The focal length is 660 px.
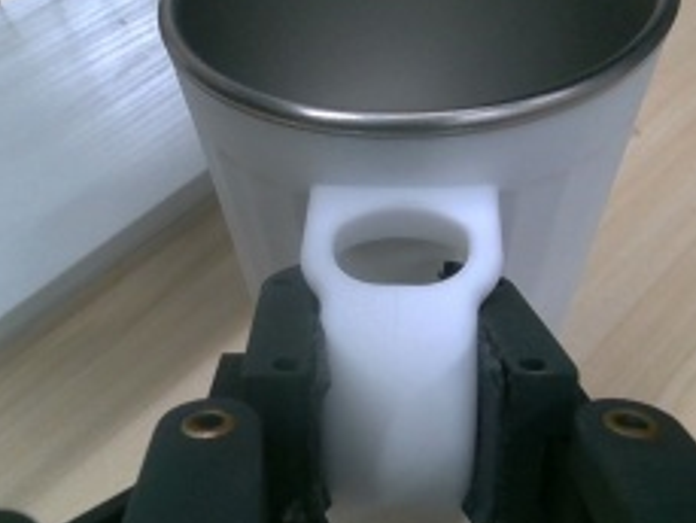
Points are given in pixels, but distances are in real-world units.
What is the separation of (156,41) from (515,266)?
0.676 feet

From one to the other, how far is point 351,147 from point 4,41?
0.252 metres

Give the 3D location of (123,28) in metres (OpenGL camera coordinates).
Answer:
(-0.097, 0.100, -0.281)

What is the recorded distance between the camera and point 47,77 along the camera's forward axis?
26.5 centimetres

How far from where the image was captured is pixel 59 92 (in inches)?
10.25

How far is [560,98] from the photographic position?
9.1cm

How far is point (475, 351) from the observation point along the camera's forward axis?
8.5 cm

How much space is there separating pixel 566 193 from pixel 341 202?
0.131 feet

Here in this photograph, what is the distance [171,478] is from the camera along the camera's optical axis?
61 mm

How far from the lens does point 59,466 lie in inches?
7.48

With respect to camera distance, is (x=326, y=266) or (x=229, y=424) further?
(x=326, y=266)

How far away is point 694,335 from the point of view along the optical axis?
210 millimetres

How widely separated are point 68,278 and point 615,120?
17.7 centimetres

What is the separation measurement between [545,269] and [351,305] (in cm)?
6.8

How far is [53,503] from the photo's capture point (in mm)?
184

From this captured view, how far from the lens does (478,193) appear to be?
9.8cm

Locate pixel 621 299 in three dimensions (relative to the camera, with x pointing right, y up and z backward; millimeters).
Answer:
(89, -12, -218)

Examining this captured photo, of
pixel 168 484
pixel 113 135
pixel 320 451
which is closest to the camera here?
pixel 168 484

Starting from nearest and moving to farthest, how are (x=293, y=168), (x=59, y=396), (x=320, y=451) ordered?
(x=320, y=451), (x=293, y=168), (x=59, y=396)

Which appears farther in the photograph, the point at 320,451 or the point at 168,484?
the point at 320,451

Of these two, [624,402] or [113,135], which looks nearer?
[624,402]

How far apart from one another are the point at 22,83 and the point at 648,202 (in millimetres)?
247

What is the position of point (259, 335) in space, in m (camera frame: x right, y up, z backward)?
(-0.011, -0.009, -0.081)
